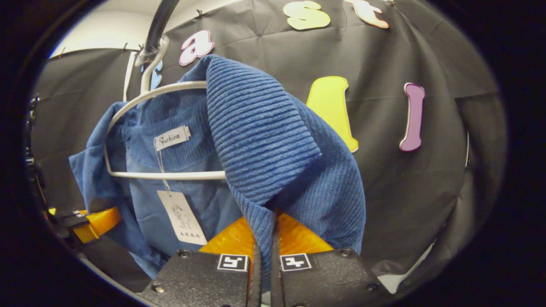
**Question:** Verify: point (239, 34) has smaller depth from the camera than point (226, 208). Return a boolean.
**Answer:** False

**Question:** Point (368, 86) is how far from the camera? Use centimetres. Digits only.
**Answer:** 46.8

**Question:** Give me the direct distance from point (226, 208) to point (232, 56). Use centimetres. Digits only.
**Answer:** 66.4

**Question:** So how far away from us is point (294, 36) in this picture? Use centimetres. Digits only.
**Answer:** 49.5

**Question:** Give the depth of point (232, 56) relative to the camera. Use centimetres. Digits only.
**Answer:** 54.3

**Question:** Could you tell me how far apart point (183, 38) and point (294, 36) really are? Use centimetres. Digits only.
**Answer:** 59.1

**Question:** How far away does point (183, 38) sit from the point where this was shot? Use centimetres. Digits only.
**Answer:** 55.0

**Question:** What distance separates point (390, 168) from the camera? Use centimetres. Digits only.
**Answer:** 48.9

